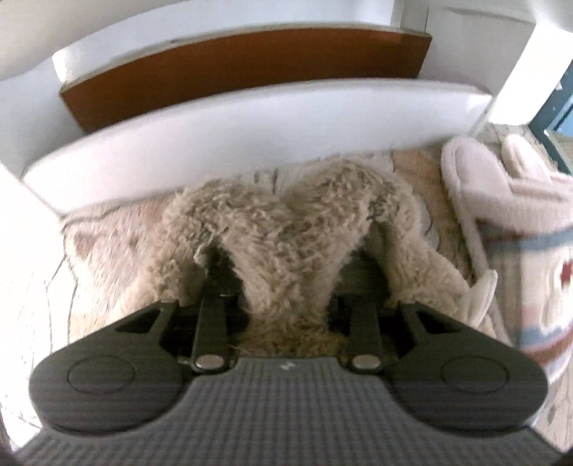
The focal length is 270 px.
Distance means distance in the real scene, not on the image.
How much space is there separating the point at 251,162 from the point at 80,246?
177 mm

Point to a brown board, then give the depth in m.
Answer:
(233, 68), 0.236 m

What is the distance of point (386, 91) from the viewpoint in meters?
0.17

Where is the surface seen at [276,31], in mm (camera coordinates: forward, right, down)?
(210, -11, -194)

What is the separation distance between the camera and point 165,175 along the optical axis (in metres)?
0.18

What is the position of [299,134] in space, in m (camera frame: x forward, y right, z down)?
(0.186, 0.009, -0.069)

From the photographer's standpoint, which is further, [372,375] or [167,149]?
[167,149]

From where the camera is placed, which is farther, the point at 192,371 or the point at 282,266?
the point at 282,266

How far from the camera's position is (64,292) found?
173 millimetres

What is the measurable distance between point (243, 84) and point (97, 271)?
0.770 ft

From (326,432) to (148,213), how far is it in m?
0.21

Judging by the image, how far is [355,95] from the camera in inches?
6.43

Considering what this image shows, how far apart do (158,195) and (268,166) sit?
9.6 centimetres

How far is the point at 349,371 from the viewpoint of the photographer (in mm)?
62

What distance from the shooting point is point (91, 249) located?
0.625 feet

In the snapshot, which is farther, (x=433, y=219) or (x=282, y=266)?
(x=433, y=219)

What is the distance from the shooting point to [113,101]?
0.22 metres

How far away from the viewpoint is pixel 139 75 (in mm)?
206
